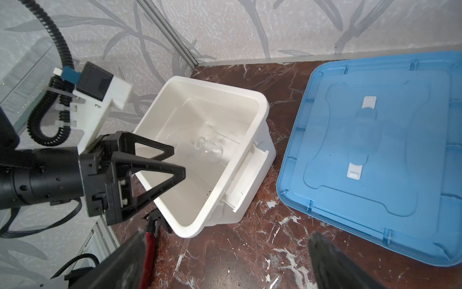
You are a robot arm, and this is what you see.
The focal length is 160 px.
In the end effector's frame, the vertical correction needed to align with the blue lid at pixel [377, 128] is 0.9 in down.
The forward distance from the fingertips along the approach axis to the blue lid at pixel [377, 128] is 8.6 in.
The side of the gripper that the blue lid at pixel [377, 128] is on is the right.
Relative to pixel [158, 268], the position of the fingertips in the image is higher.
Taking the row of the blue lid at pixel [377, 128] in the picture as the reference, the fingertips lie below it.
